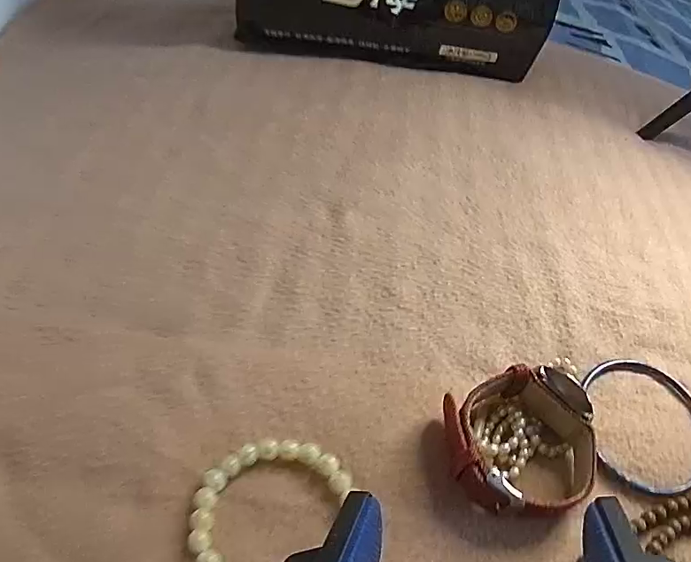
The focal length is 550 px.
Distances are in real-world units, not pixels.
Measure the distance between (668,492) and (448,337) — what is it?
0.380ft

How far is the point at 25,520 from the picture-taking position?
160mm

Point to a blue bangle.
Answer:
(652, 421)

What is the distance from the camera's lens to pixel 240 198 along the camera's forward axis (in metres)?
0.274

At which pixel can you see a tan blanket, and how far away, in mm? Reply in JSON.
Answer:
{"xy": [120, 270], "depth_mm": 236}

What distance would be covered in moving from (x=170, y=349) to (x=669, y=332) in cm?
24.0

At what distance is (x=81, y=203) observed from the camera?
10.34 inches

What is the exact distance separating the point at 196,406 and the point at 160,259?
0.256 feet

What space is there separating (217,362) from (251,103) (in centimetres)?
19.0

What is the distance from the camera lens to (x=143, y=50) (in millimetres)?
374

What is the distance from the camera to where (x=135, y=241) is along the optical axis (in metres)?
0.248

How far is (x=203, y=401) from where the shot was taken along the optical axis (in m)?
0.199

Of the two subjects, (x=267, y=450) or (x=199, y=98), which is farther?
(x=199, y=98)

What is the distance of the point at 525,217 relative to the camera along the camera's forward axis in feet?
0.953

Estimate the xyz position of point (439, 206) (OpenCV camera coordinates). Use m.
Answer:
(0.049, -0.040, 0.287)

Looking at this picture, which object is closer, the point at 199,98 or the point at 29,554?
the point at 29,554

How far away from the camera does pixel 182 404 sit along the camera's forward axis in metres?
0.197

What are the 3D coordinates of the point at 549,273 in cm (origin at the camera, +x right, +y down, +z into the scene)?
(10.2, -0.5, 26.3)

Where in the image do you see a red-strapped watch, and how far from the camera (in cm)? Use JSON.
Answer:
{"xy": [519, 431], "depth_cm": 19.4}

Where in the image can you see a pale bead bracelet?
(250, 502)

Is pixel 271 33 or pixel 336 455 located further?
pixel 271 33
